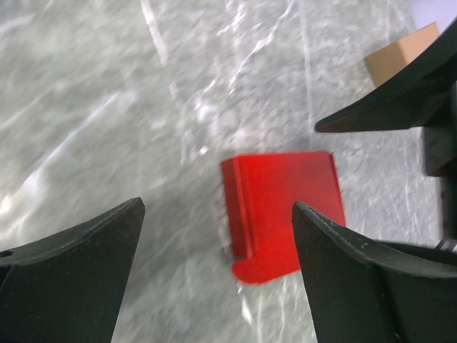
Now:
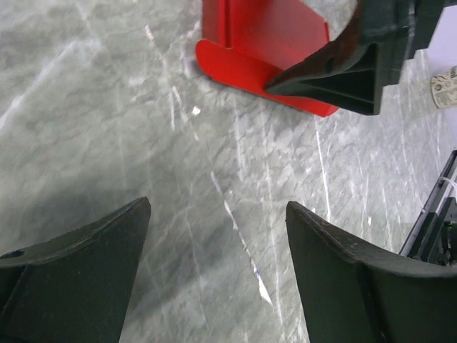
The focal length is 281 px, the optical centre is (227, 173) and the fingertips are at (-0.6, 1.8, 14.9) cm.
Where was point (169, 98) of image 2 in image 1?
[182, 140]
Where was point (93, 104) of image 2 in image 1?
[122, 141]
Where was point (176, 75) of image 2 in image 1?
[190, 121]
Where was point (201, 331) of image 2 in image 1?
[184, 336]
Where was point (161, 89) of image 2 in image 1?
[176, 132]
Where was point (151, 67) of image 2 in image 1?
[171, 114]
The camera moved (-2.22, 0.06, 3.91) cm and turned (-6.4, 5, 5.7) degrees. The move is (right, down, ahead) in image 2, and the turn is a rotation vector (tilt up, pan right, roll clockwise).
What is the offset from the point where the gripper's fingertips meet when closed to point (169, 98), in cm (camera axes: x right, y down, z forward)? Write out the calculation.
Same point in image 1: (182, 140)
Lens distortion: small
Corrected for the turn = (182, 140) rotated by (6.4, -5, -5.7) degrees = (151, 113)
Disparity in x = 151 − 169 = -18 px
Pixels from centre = 151 − 227 = -76 px
Depth = (focal length × move right − pixels from centre × move ahead) ÷ disparity = (281 × (-2.22) − (-76) × 3.91) ÷ (-18) = (-623.82 − (-297.16)) ÷ (-18) = -326.66 ÷ (-18) = 18.1 cm
Right of the camera = (x − centre x) × depth ÷ focal length = (169 − 227) × 18.1 ÷ 281 = -3.7 cm
Down from the camera = (y − centre y) × depth ÷ focal length = (98 − 173) × 18.1 ÷ 281 = -4.8 cm
From the fingertips = (right, down, depth) − fingertips = (-3.7, -4.8, 18.1) − (-0.6, 1.8, 14.9) = (-3.1, -6.6, 3.2) cm
If I closed now, would that point be between the fingertips? no
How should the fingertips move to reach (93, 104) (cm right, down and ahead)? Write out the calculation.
Same point in image 1: (122, 141)
Lens distortion: small
Corrected for the turn = (122, 141) rotated by (6.4, -5, -5.7) degrees = (86, 119)
Disparity in y = 119 − 104 = 15 px
Pixels from centre = 119 − 173 = -54 px
Depth = (focal length × move down − pixels from centre × move ahead) ÷ disparity = (281 × 0.06 − (-54) × 3.91) ÷ 15 = (16.86 − (-211.14)) ÷ 15 = 228 ÷ 15 = 15.2 cm
Right of the camera ≈ -7.4 cm
Down from the camera ≈ -3.8 cm
From the fingertips = (right, down, depth) − fingertips = (-7.4, -3.8, 15.2) − (-0.6, 1.8, 14.9) = (-6.8, -5.6, 0.3) cm
If I closed now, would that point be between the fingertips? no
